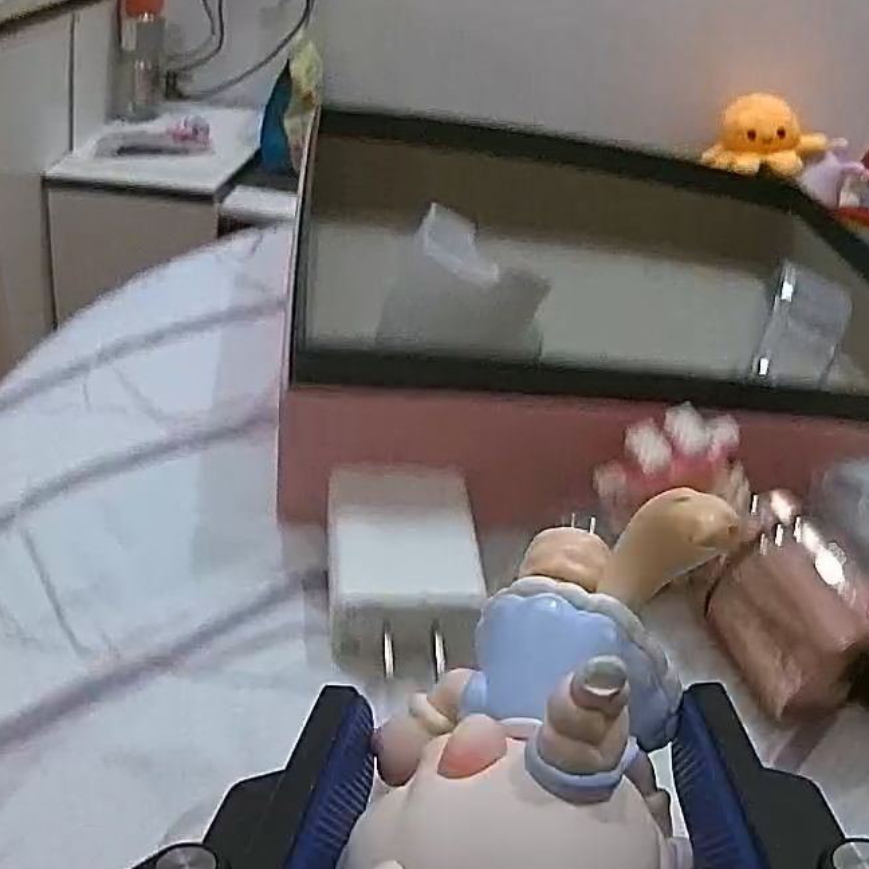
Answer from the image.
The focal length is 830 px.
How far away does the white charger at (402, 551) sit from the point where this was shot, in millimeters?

Around 210 mm.

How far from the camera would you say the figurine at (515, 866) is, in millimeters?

I'd estimate 87 mm.

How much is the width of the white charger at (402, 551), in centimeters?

About 3.9 cm.

